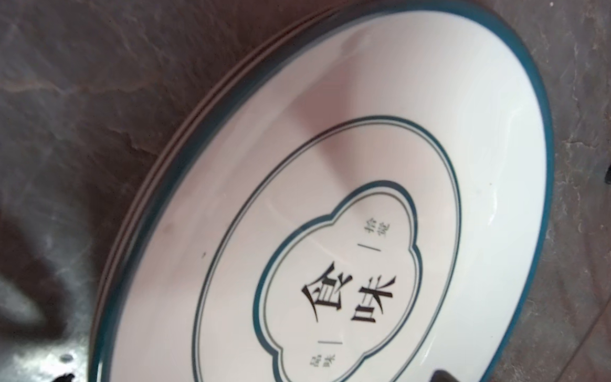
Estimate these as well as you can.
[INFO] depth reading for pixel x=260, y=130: 9.3 cm
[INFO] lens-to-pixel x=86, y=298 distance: 9.6 cm
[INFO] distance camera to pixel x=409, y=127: 13.4 cm
